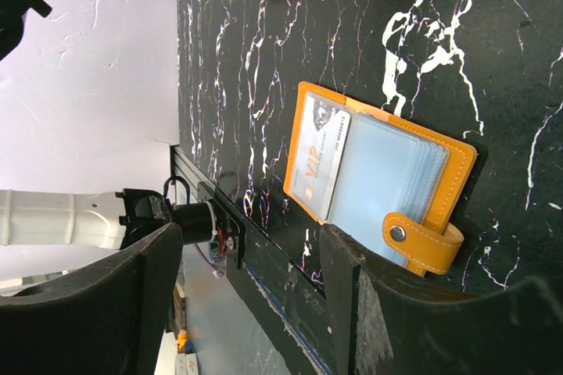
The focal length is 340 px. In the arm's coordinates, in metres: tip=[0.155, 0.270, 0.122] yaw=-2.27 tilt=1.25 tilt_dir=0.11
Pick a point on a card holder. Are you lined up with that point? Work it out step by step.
Card holder: pixel (393, 191)
Where the gripper would land if lowered vertically: (392, 212)
Offset right in the picture ≈ -0.010 m
Offset up in the picture ≈ 0.009 m
Picture right, in the arm's axes = (cos(yaw), sin(yaw)) = (cos(-2.27), sin(-2.27)) = (-0.644, -0.765)
Picture up, in the arm's axes = (-sin(yaw), cos(yaw)) = (0.765, -0.644)
Move = offset right * picture right + offset up * picture up = -0.010 * (-0.644, -0.765) + 0.009 * (0.765, -0.644) = (0.013, 0.002) m
New position = tip + move = (0.155, 0.270) + (0.013, 0.002) = (0.168, 0.272) m
Distance to move = sqrt(0.013^2 + 0.002^2) = 0.013 m
Lined up (within 0.02 m)? 0.013 < 0.02, so yes
